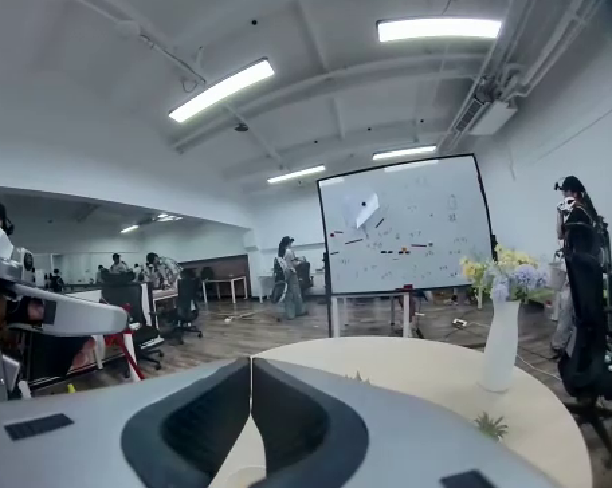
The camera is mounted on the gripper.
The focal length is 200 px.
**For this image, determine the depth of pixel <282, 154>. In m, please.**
The estimated depth of pixel <282, 154> from the camera is 4.48 meters.

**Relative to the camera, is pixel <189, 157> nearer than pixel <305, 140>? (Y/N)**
Y

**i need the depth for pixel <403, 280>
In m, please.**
Pixel <403, 280> lies at roughly 1.38 meters from the camera.

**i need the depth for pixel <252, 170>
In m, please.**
Pixel <252, 170> sits 4.51 meters from the camera.

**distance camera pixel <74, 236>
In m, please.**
Pixel <74, 236> sits 3.04 meters from the camera.

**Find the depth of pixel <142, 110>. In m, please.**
Pixel <142, 110> has a depth from the camera of 2.06 meters.

